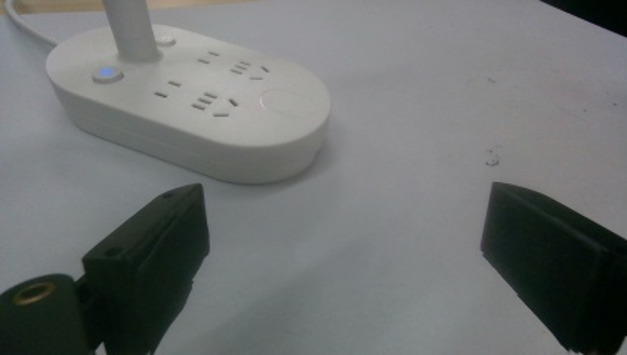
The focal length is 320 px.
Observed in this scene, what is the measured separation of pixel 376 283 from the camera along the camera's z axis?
0.15m

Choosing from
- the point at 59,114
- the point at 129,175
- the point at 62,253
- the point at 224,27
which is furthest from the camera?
the point at 224,27

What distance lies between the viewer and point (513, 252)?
79 millimetres

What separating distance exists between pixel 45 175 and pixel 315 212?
0.14m

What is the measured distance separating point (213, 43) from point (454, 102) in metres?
0.20

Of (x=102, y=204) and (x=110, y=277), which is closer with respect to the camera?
(x=110, y=277)

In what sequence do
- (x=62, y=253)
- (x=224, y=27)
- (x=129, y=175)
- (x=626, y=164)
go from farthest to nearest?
(x=224, y=27) > (x=626, y=164) > (x=129, y=175) > (x=62, y=253)

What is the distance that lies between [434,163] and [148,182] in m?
0.18

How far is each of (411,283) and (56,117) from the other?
23.0 cm

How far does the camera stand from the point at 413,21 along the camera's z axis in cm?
39.3

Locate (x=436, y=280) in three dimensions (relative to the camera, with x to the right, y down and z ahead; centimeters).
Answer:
(6.2, 5.2, 15.9)

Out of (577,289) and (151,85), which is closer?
(577,289)

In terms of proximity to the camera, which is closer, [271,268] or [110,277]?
[110,277]

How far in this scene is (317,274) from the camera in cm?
15.2

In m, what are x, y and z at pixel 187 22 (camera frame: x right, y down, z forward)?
(-0.121, -0.149, 0.308)

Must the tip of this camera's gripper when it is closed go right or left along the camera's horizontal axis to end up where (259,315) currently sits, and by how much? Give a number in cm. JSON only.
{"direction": "left", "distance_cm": 3.3}

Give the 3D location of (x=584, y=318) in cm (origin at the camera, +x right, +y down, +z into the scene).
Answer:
(5.4, 2.8, 6.3)

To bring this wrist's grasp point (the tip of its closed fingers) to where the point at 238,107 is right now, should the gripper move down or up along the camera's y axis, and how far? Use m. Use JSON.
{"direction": "up", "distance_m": 0.046}

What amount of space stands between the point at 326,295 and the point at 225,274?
0.05 metres

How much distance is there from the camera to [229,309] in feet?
0.45

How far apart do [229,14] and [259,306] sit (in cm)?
30.5

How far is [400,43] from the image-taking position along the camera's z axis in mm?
343

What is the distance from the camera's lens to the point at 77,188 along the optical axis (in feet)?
0.54

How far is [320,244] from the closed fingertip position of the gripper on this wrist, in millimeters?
58

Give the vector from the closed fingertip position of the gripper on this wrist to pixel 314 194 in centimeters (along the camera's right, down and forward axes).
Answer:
(-0.9, 0.4, 7.3)

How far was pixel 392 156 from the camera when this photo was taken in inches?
8.58

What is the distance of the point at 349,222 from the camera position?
0.17m
